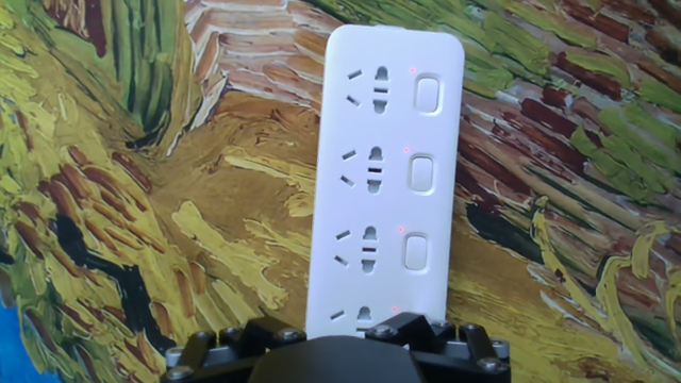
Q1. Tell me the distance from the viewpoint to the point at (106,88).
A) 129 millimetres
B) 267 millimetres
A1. B)

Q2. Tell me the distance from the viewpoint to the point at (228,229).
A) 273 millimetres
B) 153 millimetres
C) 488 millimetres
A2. A)

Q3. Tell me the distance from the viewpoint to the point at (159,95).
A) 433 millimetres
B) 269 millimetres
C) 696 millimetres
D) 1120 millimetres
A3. B)

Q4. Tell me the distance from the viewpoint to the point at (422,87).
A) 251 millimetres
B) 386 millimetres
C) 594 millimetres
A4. A)

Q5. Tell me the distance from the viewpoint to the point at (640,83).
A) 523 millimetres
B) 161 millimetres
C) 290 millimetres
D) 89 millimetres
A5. C)

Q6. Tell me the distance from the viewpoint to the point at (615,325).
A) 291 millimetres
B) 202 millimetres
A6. A)

